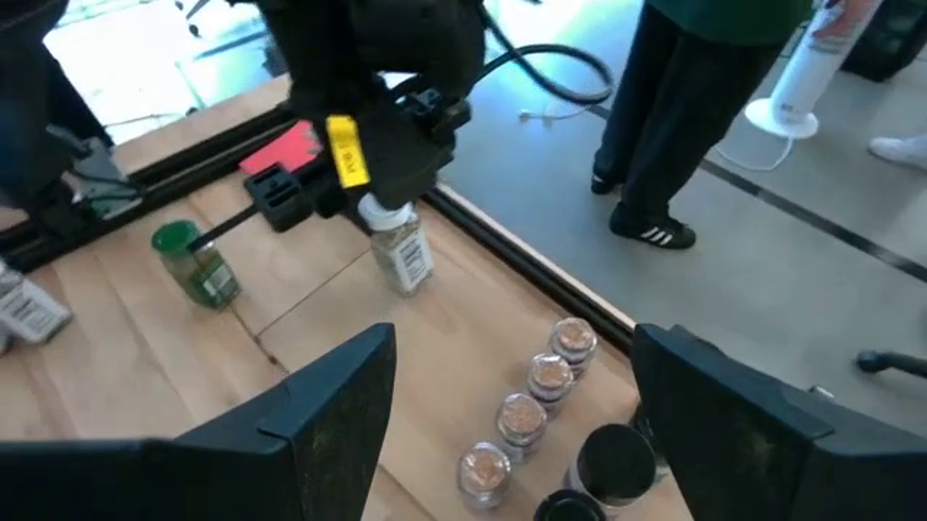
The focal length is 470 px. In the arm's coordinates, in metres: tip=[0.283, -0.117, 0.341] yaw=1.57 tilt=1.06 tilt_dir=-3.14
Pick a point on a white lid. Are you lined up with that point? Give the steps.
White lid: at (381, 225)
Where the gripper would land if it went straight down: below the image
Gap right in the image ≈ -0.091 m
Gap up in the image ≈ 0.227 m
Image right, in the arm's axes = (cos(yaw), sin(yaw)) = (cos(1.57), sin(1.57)) = (0.001, 1.000)
Image up, in the arm's axes = (-sin(yaw), cos(yaw)) = (-1.000, 0.001)
Move = gap right × image right + gap up × image up = -0.091 × (0.001, 1.000) + 0.227 × (-1.000, 0.001) = (-0.227, -0.091) m
Target = tip + move = (0.283, -0.117) + (-0.227, -0.091) = (0.056, -0.208) m
Length of the move = √((-0.227)² + (-0.091)²) = 0.245 m
Lined up (within 0.02 m)? 0.245 ≥ 0.02, so no
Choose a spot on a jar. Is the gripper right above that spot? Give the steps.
Jar: at (400, 248)
Where the gripper would land if it went straight down: below the image
Gap right in the image ≈ -0.078 m
Gap up in the image ≈ 0.226 m
Image right, in the arm's axes = (cos(yaw), sin(yaw)) = (cos(1.57), sin(1.57)) = (0.001, 1.000)
Image up, in the arm's axes = (-sin(yaw), cos(yaw)) = (-1.000, 0.001)
Move = gap right × image right + gap up × image up = -0.078 × (0.001, 1.000) + 0.226 × (-1.000, 0.001) = (-0.226, -0.078) m
Target = tip + move = (0.283, -0.117) + (-0.226, -0.078) = (0.057, -0.195) m
Length of the move = √((-0.226)² + (-0.078)²) = 0.239 m
Lined up (within 0.02 m)? 0.239 ≥ 0.02, so no
